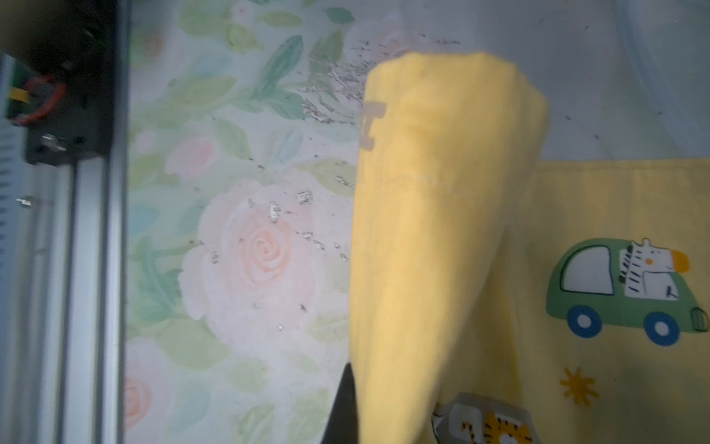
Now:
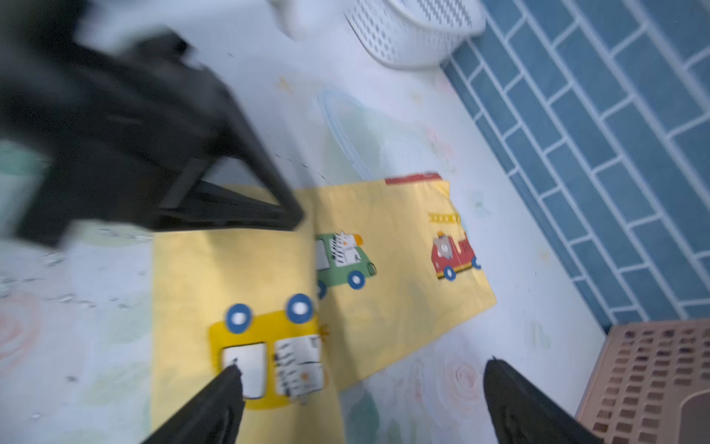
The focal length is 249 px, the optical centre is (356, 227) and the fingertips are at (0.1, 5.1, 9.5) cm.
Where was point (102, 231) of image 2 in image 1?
[338, 178]
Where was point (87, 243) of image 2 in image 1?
[325, 187]
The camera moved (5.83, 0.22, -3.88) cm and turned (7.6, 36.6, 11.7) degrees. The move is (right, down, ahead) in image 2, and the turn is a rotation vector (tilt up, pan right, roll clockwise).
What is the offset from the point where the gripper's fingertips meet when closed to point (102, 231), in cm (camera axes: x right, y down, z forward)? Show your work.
In image 1: (338, 178)
Lens distortion: small
Without the rotation = (338, 178) rotated by (-7.6, -36.6, -11.7) degrees = (135, 229)
Parallax in x = 135 - 102 = 33 px
Pixels from centre = 135 - 356 = -221 px
Depth = (focal length * move right - pixels from centre * move ahead) / parallax = (249 * 5.83 - (-221) * (-3.88)) / 33 = (1451.67 - 857.48) / 33 = 594.19 / 33 = 18.0 cm
Right of the camera = (x - centre x) * depth / focal length = (102 - 356) * 18.0 / 249 = -18.4 cm
Down from the camera = (y - centre y) * depth / focal length = (231 - 227) * 18.0 / 249 = 0.3 cm
From the fingertips = (right, down, depth) - fingertips = (-18.4, 0.3, 18.0) - (0.1, 5.1, 9.5) = (-18.5, -4.8, 8.5) cm
If I closed now, would that point be between the fingertips? no
